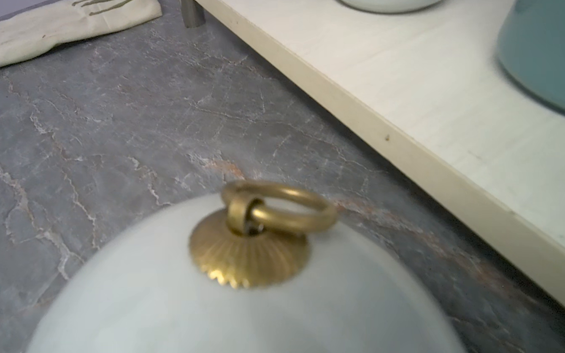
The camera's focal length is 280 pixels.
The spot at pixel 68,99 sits 22.2 centimeters from the camera.
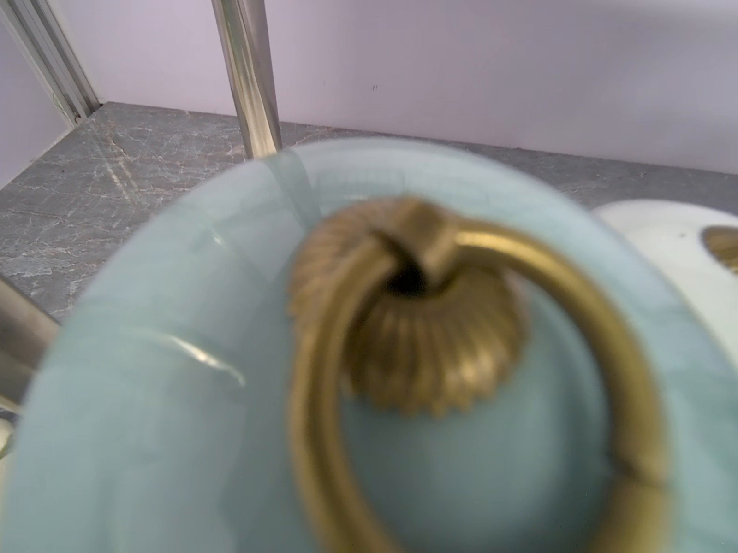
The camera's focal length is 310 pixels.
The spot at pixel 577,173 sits 39.6 centimeters from the camera.
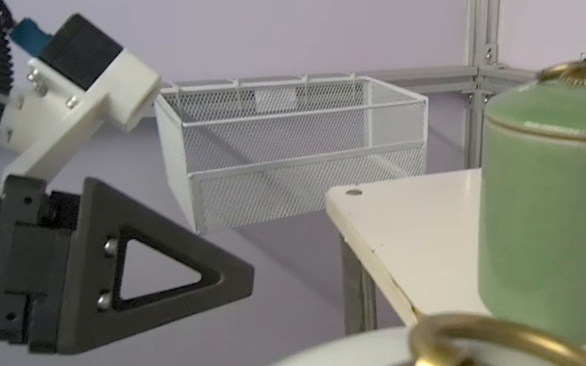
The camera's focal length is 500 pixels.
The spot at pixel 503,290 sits 19.1 centimeters from the camera.
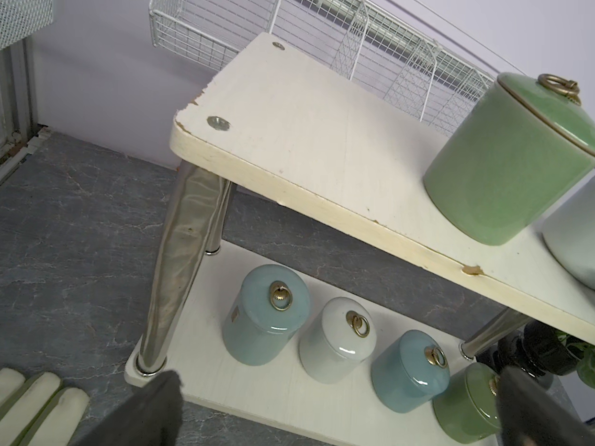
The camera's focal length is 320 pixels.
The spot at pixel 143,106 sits 58.2 centimeters from the camera.
